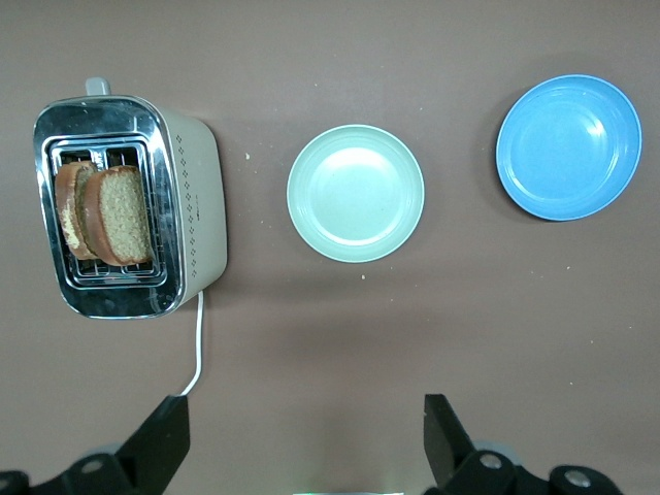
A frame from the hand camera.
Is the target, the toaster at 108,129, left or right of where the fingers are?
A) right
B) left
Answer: B
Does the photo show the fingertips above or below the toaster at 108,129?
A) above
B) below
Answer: B
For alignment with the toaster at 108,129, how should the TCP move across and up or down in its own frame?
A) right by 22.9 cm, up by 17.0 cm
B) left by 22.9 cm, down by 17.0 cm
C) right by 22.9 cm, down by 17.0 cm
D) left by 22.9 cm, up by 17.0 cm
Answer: D
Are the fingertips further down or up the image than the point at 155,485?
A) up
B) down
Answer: A
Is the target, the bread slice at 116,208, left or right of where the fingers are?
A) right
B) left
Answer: B
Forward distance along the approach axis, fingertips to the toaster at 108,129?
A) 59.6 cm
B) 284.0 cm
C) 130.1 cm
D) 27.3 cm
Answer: D
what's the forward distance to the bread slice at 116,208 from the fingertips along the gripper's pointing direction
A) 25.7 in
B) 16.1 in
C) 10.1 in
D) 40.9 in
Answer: C
